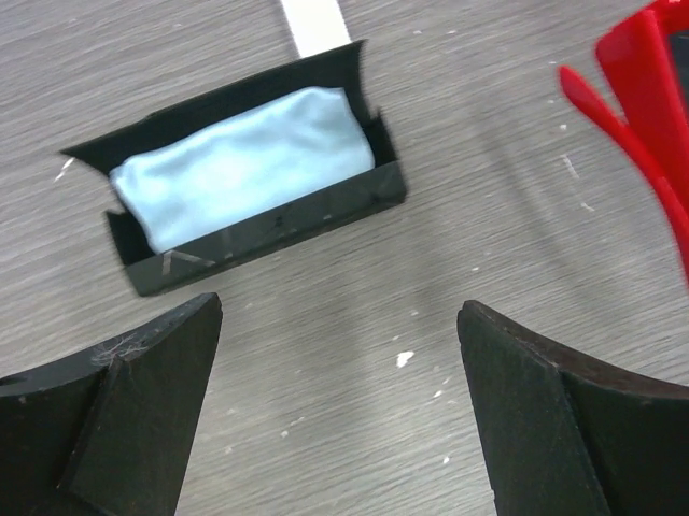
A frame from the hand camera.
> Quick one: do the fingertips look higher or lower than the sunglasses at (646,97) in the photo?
lower
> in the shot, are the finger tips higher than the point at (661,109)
no
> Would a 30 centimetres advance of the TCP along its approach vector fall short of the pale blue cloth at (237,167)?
no
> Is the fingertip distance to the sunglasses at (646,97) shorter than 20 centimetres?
yes
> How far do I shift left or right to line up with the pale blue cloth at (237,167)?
left by 2.4 inches
